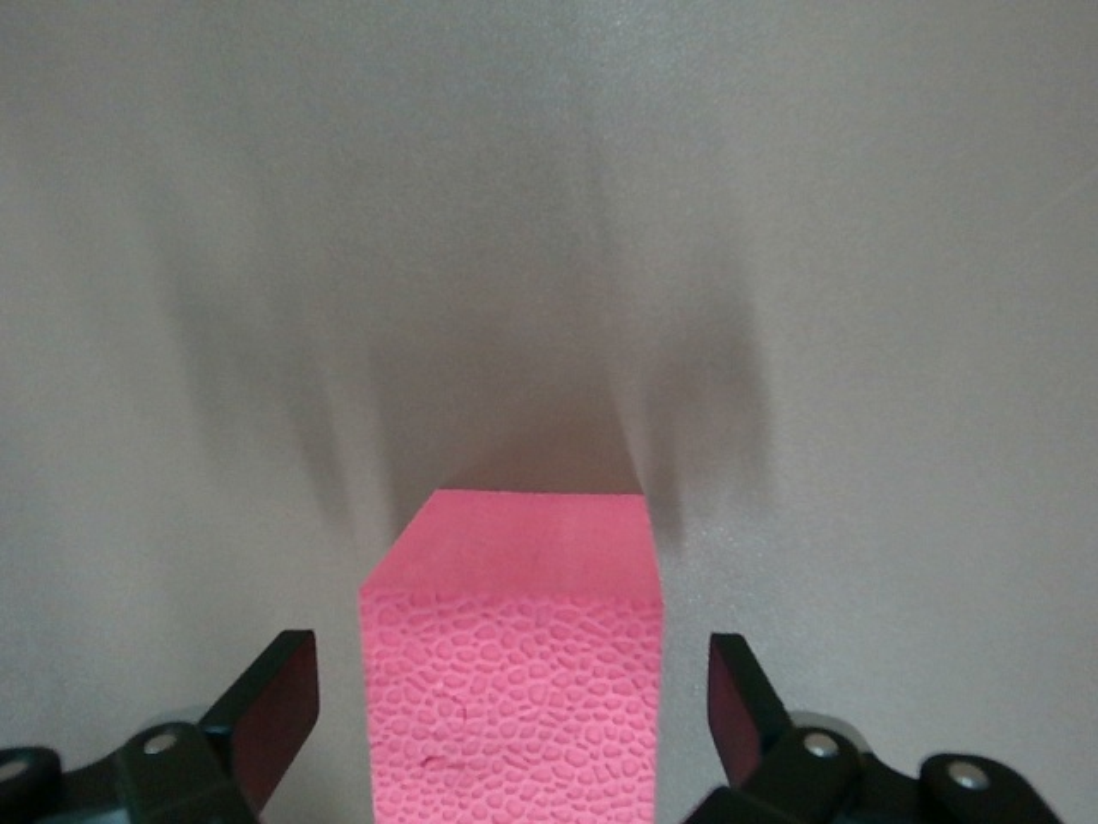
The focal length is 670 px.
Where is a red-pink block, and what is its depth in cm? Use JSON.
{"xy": [512, 608], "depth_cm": 12.8}
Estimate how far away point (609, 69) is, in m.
0.162
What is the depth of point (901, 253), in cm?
16.6
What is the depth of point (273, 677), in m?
0.129
